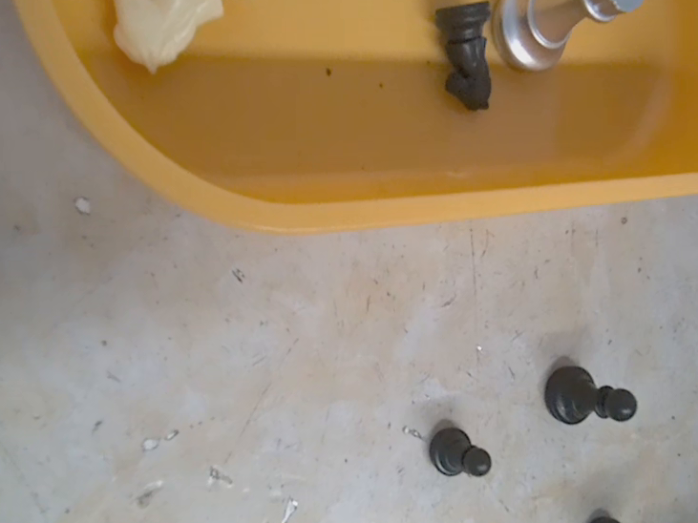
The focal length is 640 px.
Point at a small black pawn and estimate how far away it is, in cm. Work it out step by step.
Pixel: (579, 398)
Edge pixels: (547, 382), (625, 420)
Apparent span = sqrt((625 - 547)^2 + (420 - 382)^2) = 87 px
True span: about 3.0 cm
Distance = focal length * true span / apparent span = 640 * 3.0 / 87 = 22.1 cm
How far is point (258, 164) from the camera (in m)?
0.187
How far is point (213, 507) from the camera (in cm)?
19.0
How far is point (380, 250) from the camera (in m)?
0.210
